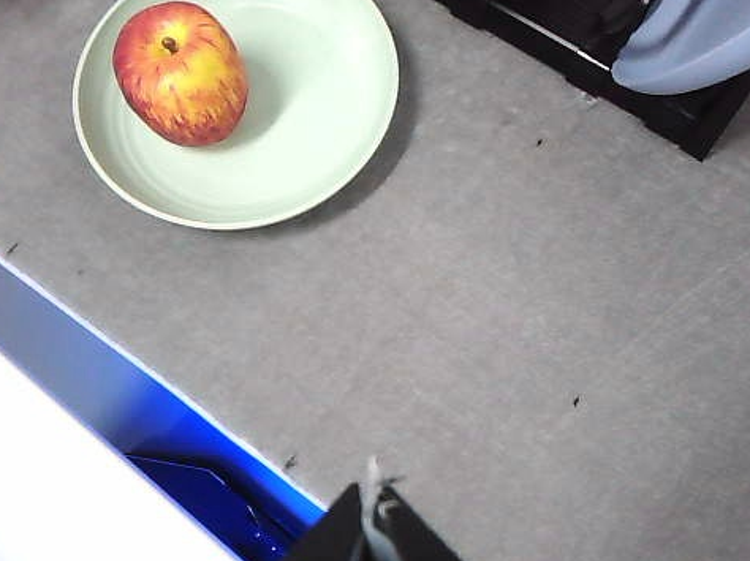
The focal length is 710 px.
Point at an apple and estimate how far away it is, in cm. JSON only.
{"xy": [178, 71], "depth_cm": 38.8}
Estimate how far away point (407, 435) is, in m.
0.40
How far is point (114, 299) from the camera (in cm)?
42.5
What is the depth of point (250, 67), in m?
0.47
